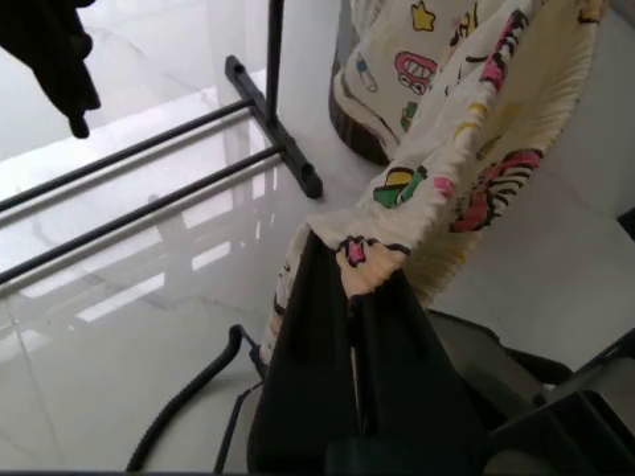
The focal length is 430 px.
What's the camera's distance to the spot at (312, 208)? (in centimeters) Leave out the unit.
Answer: 91.8
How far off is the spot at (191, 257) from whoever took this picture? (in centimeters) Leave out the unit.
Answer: 84.2
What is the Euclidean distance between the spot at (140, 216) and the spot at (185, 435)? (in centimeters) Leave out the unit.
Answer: 41.5
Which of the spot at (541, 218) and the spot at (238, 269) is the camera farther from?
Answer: spot at (541, 218)
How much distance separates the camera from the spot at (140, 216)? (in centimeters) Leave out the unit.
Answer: 84.1
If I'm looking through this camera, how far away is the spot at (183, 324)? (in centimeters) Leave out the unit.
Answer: 78.7
